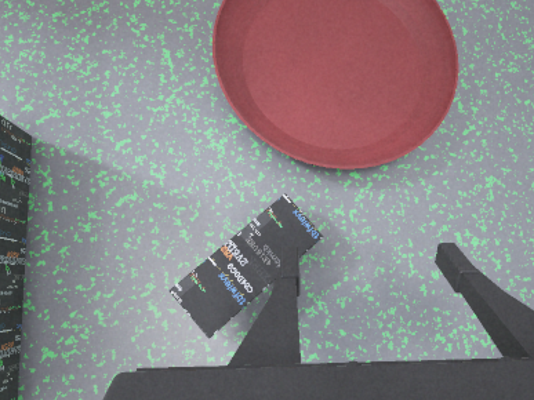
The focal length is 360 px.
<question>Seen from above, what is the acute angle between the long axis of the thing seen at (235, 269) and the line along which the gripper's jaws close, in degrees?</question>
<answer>40°</answer>
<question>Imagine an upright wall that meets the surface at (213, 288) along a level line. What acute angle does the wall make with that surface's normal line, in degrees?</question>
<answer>0°</answer>
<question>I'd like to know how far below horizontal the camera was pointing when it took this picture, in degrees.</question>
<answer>76°</answer>
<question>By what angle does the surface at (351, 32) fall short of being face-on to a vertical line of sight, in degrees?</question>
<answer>0°</answer>
